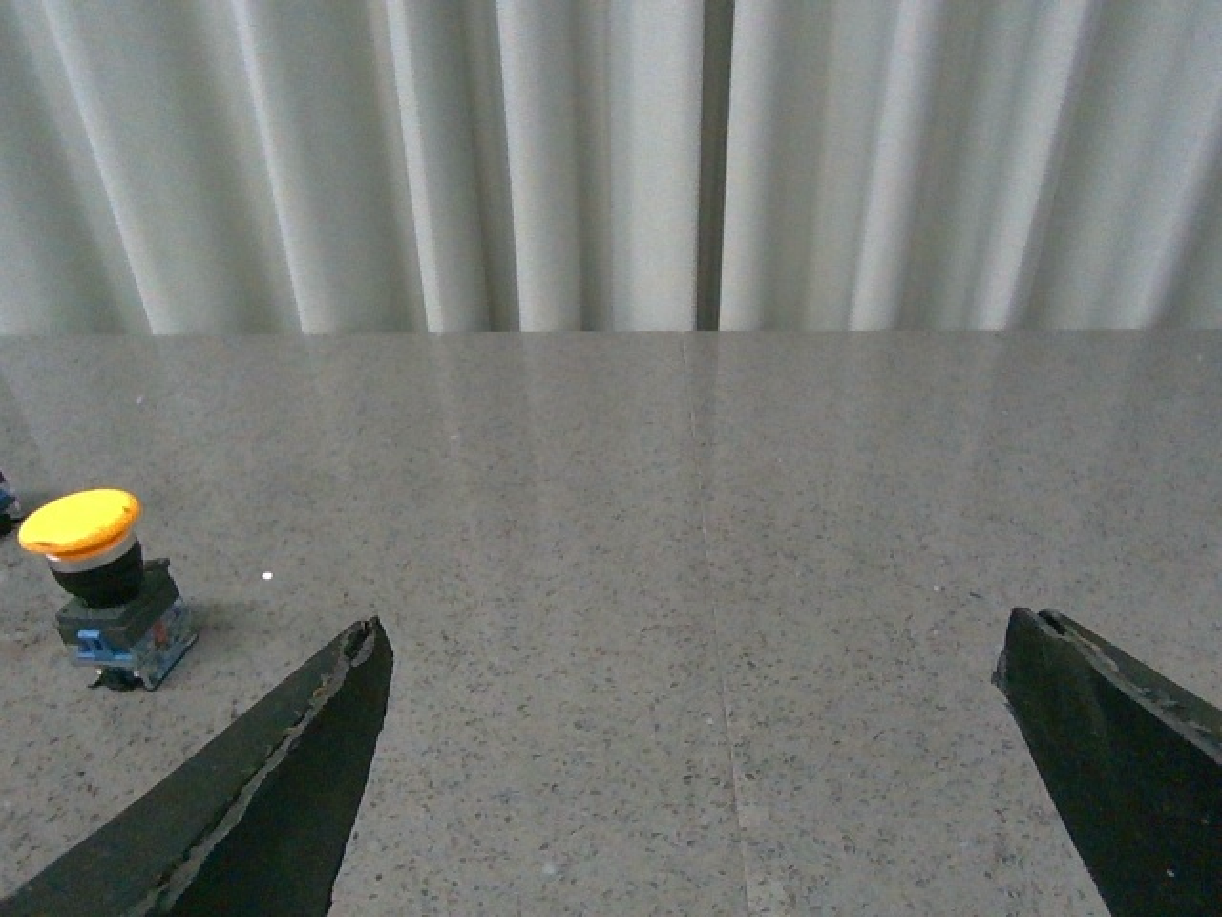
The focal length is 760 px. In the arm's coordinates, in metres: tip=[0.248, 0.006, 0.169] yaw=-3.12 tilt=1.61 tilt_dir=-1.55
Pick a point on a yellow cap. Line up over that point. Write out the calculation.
Yellow cap: pixel (83, 524)
Going straight down, the gripper lands: below the picture
Error right in the picture ≈ -0.201 m
Error up in the picture ≈ 0.151 m
Picture right, in the arm's axes = (cos(yaw), sin(yaw)) = (cos(-3.12), sin(-3.12)) = (-1.000, -0.022)
Picture up, in the arm's axes = (-sin(yaw), cos(yaw)) = (0.022, -1.000)
Move = error right * picture right + error up * picture up = -0.201 * (-1.000, -0.022) + 0.151 * (0.022, -1.000) = (0.204, -0.147) m
Target = tip + move = (0.248, 0.006) + (0.204, -0.147) = (0.452, -0.141) m
Distance to move = sqrt(0.204^2 + (-0.147)^2) = 0.251 m
Lined up to begin with (within 0.02 m)? 0.251 >= 0.02, so no
